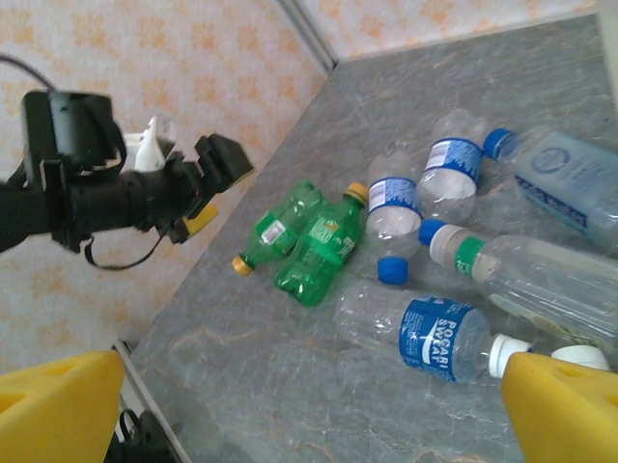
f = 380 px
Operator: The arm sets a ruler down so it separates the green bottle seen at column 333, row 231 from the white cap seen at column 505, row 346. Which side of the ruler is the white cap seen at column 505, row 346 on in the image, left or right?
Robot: Right
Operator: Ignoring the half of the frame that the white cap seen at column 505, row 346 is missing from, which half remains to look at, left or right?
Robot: Right
